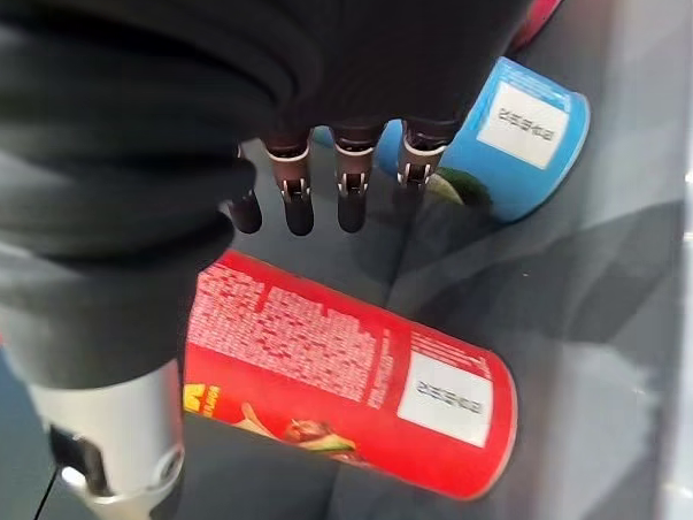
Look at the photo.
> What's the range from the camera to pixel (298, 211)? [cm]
18.8 cm or so.
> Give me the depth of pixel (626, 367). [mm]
Roughly 134 mm.
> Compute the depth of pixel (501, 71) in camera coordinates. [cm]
Looks like 16.7 cm.
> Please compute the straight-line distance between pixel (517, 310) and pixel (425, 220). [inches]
About 6.1 in.
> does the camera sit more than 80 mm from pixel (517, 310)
Yes
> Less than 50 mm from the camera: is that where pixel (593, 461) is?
No
